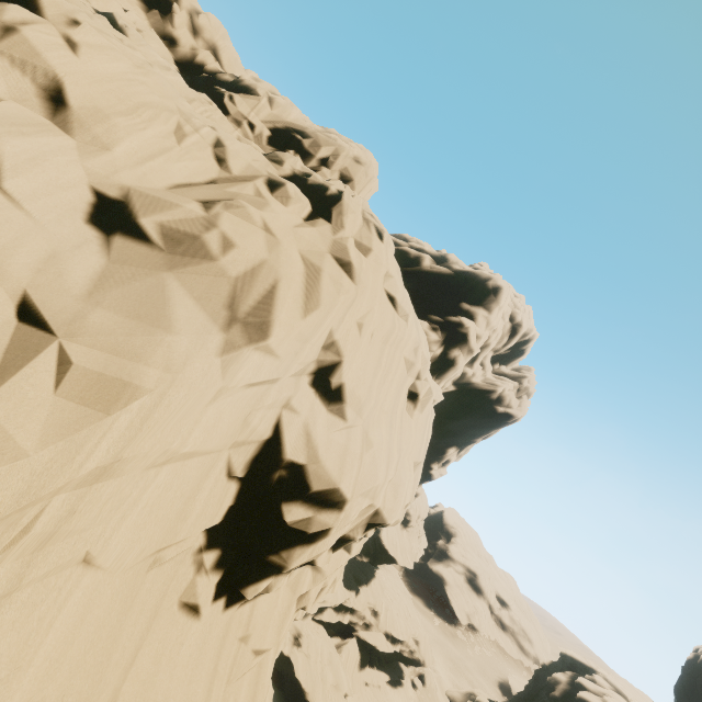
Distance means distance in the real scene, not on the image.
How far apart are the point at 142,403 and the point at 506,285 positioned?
111ft

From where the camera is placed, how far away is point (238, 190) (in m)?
10.5

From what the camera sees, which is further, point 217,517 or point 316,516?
point 316,516

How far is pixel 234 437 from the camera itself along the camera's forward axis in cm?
784

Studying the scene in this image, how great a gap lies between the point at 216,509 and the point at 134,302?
492cm

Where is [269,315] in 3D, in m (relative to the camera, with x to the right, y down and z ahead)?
(-1.70, -0.74, 7.31)

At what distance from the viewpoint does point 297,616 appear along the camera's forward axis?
14.0 m

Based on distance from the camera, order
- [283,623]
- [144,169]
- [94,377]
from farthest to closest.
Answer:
1. [283,623]
2. [144,169]
3. [94,377]

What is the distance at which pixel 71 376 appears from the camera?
15.6 feet

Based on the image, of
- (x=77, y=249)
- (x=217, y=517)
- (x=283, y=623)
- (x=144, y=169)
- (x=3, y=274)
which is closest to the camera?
(x=3, y=274)

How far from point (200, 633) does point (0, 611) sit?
16.6ft

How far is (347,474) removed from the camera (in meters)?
9.91

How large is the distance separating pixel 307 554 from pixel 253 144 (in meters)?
17.9

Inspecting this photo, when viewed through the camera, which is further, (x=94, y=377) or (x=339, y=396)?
(x=339, y=396)

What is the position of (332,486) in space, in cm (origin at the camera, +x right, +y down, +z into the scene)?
(-49, 366, 948)

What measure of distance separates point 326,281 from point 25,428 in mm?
6627

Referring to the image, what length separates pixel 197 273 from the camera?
7340 millimetres

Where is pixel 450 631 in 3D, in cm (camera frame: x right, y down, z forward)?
(2149, 6068, 7600)

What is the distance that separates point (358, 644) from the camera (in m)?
42.2

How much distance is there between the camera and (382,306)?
1204cm

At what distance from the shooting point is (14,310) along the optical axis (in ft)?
16.7

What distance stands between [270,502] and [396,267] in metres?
10.1

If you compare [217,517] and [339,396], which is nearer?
[217,517]
